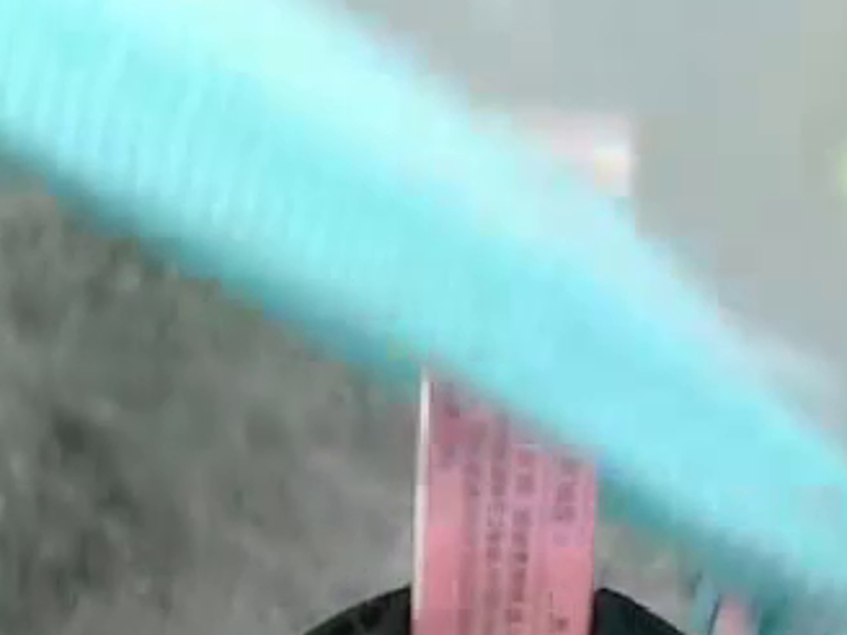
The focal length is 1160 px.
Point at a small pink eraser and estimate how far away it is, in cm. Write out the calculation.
Pixel: (504, 507)
Edges: (418, 576), (593, 584)
Size in the image = √((593 − 418)² + (584 − 576)²) = 175 px
Physical size ≈ 1.8 cm
Depth = focal length × physical size / size in the image = 1160 × 1.8 / 175 = 11.9 cm
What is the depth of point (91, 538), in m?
0.186
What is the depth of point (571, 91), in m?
0.164
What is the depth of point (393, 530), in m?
0.186
